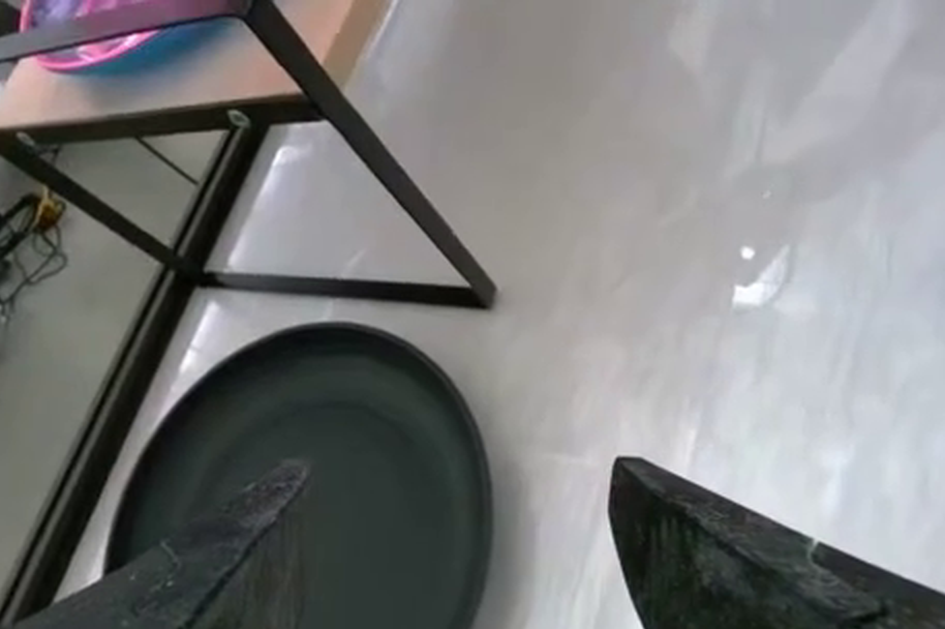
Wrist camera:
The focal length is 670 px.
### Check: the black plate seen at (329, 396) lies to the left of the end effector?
yes

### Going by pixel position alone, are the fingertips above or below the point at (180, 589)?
above

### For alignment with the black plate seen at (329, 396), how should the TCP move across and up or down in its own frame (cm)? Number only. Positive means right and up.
(-5.0, -6.4)

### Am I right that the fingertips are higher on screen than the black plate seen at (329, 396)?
no

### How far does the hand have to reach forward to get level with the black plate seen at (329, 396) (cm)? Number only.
20.8

